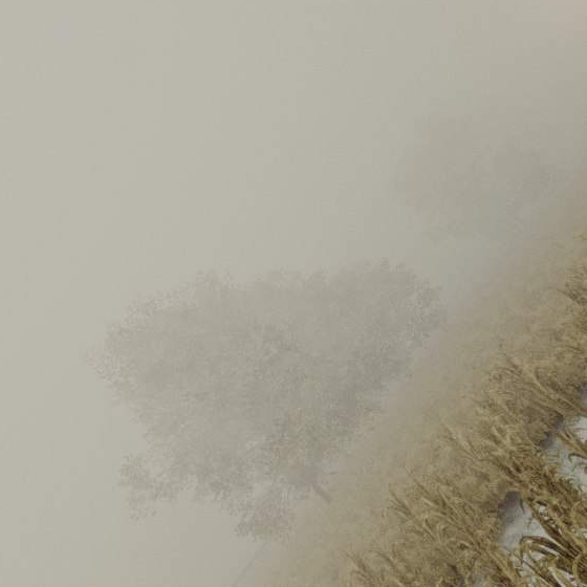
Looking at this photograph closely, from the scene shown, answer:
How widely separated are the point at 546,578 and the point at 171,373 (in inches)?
618

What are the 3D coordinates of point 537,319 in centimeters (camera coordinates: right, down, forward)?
(965, 106, 1340)

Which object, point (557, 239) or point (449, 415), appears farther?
point (557, 239)

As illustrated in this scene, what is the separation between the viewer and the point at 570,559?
12.2 feet

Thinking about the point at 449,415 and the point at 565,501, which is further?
the point at 449,415

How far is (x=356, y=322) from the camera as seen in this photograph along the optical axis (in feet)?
97.4

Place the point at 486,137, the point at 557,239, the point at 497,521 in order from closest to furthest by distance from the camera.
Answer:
the point at 497,521, the point at 557,239, the point at 486,137

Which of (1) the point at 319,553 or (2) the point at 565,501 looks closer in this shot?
(2) the point at 565,501

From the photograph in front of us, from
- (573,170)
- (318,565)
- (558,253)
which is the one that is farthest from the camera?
(573,170)

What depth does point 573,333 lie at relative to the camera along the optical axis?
9.29 meters

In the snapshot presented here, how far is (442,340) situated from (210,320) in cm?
2096

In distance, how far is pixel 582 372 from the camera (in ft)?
26.4

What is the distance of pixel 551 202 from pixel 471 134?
454 inches

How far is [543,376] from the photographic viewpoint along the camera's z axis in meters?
9.21

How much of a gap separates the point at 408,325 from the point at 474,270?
34.9 meters

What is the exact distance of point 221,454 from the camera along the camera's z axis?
55.5ft

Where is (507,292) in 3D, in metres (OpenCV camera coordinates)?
(13.05, 0.03, 20.65)

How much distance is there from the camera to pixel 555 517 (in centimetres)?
386

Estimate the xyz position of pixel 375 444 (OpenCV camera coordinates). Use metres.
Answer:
(5.27, 9.75, 21.15)

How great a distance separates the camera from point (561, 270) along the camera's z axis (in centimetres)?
1408
